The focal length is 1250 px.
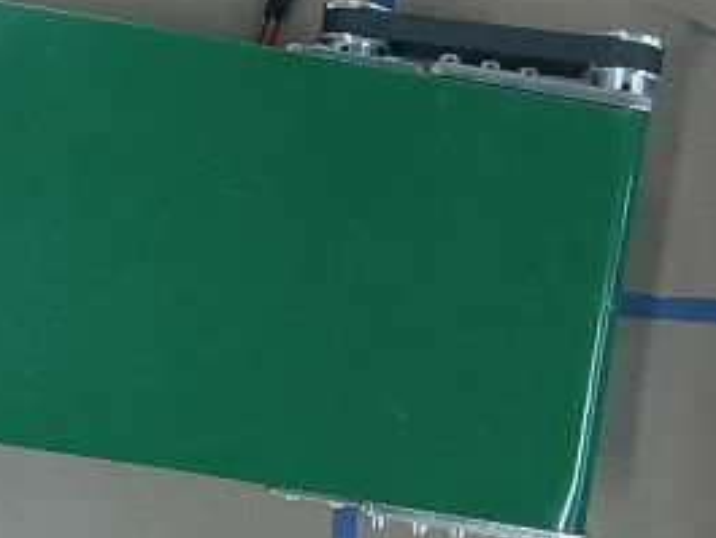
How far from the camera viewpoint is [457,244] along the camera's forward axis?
43.6 cm

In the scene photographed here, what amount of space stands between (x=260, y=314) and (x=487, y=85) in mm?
113

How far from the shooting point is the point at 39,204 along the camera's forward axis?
42.2 centimetres

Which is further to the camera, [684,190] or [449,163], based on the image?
[684,190]

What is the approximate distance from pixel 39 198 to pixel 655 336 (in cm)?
25.2

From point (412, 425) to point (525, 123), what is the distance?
0.369ft

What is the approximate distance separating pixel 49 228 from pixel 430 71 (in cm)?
14.3

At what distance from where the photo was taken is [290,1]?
0.499 meters

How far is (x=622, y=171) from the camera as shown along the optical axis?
0.443m

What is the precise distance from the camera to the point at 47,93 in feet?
1.388

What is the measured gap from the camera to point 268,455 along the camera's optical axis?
1.402 feet

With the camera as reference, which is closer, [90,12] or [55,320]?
[55,320]

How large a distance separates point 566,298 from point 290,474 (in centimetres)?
11.4

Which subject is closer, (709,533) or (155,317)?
(155,317)

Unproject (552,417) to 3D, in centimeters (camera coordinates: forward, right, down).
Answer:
(43.7, 6.7, 5.2)

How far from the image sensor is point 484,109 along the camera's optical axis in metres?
0.437

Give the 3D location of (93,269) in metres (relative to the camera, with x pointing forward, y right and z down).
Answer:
(0.424, -0.091, 0.000)

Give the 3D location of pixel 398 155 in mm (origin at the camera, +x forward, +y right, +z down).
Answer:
(434, 14, -39)

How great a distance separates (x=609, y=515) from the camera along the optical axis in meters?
0.509

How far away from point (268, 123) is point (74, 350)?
10.3 cm

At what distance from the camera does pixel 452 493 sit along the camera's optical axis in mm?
432
